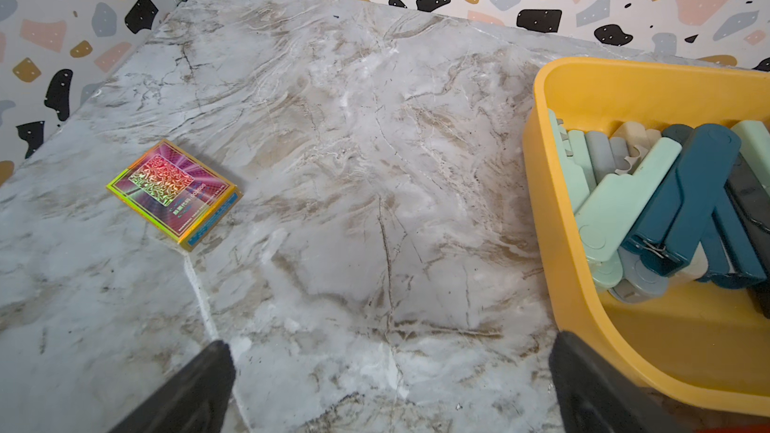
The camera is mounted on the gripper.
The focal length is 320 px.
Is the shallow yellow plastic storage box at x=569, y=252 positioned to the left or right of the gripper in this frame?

right

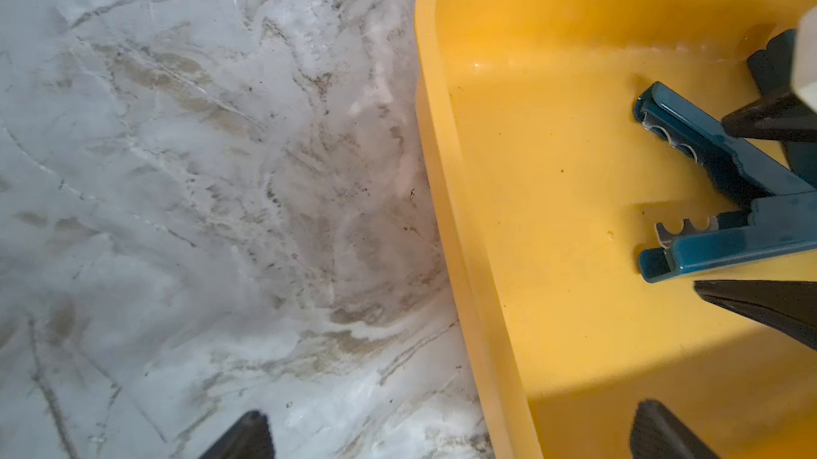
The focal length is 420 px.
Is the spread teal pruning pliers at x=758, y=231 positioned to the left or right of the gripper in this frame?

right

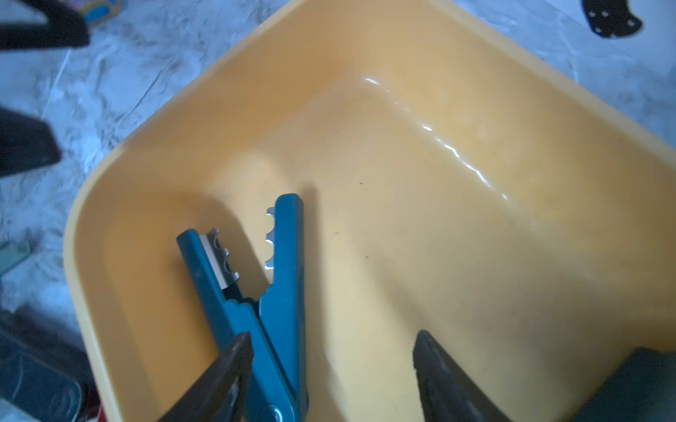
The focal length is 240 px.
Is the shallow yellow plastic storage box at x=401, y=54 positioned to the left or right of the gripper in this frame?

right

